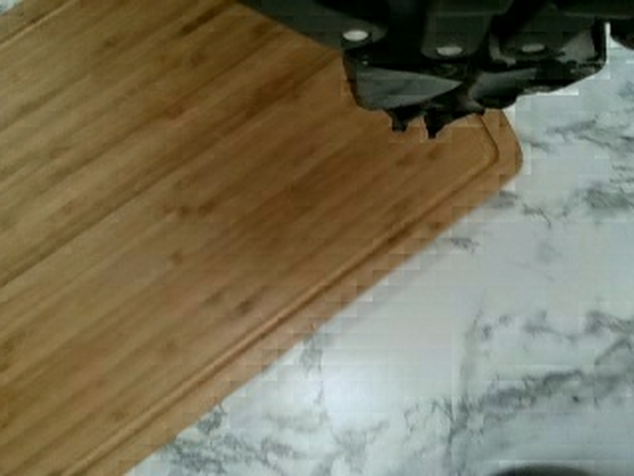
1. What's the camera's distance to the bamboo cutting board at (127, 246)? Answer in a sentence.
It's about 386 mm away.
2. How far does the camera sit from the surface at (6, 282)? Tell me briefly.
Maybe 380 mm.
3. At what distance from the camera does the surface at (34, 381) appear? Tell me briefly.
Looks like 369 mm.
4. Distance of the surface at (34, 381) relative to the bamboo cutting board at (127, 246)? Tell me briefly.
Best guess: 97 mm.
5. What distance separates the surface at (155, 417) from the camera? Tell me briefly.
Close to 368 mm.
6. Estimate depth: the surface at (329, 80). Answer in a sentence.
The surface at (329, 80) sits about 412 mm away.
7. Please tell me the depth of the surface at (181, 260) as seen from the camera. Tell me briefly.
385 mm, roughly.
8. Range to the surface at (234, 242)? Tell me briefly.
Approximately 389 mm.
